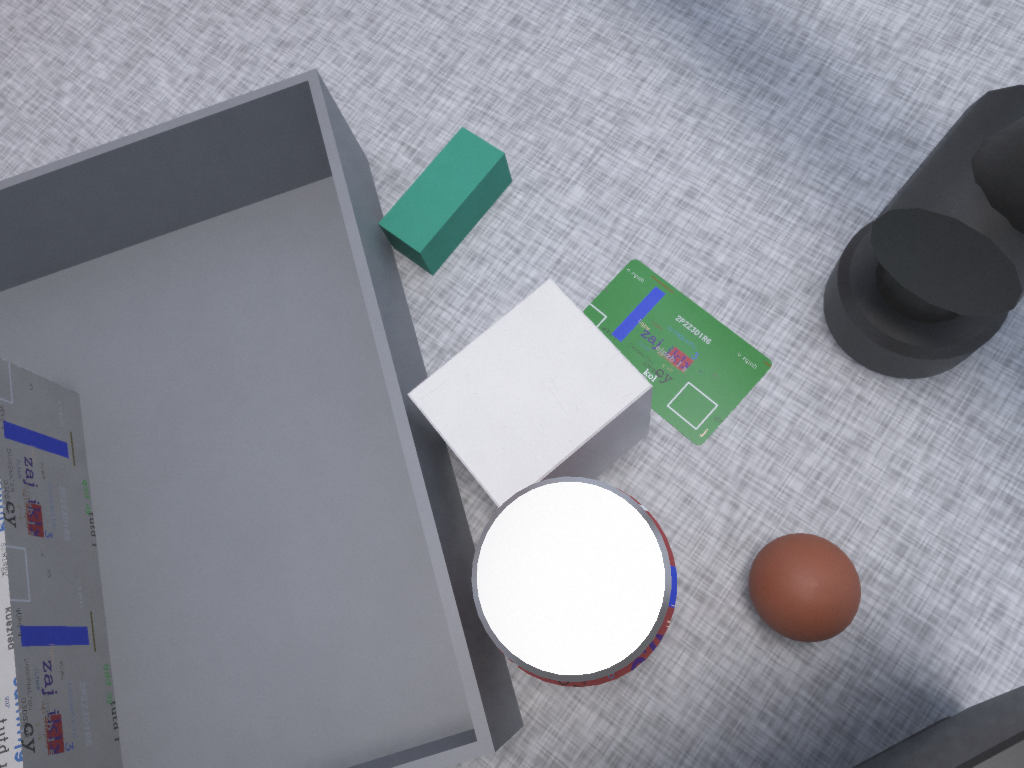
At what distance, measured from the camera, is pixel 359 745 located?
0.343m

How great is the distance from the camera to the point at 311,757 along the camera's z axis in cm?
34.5

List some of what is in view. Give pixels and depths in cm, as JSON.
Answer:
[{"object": "ball", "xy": [804, 587], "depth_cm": 29.9}, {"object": "block", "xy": [447, 200], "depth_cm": 38.9}]

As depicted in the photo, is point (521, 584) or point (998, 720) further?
point (521, 584)

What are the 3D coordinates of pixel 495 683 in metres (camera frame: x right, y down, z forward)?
(-0.006, 0.117, 0.307)

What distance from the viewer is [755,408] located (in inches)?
14.32

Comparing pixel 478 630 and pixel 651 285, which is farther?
pixel 651 285

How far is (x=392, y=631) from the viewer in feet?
1.166

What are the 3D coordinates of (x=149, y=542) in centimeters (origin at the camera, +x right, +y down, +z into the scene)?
(-17.7, 7.7, 38.5)

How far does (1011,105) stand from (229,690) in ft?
1.270

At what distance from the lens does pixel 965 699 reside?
317 mm

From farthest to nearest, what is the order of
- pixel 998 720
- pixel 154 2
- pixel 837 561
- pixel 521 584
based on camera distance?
pixel 154 2 > pixel 837 561 > pixel 521 584 > pixel 998 720

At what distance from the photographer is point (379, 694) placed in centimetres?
34.8

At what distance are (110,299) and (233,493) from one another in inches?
5.37

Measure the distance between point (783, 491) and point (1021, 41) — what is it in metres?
0.264

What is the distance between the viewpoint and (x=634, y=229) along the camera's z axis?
0.399 m

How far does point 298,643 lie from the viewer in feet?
1.181

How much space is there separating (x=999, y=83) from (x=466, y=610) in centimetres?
36.4
